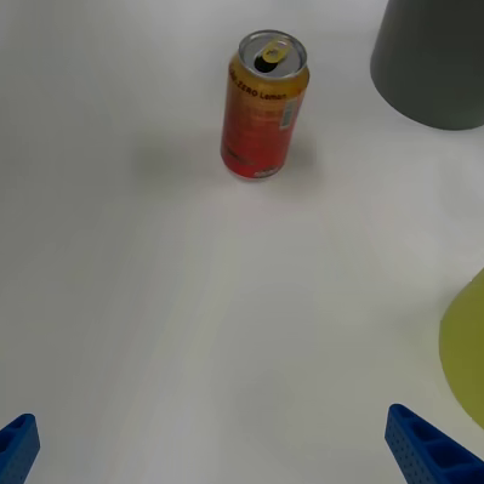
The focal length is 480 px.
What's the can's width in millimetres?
61 mm.
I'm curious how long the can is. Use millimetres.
126 mm.
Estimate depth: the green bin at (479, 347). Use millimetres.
349 mm.
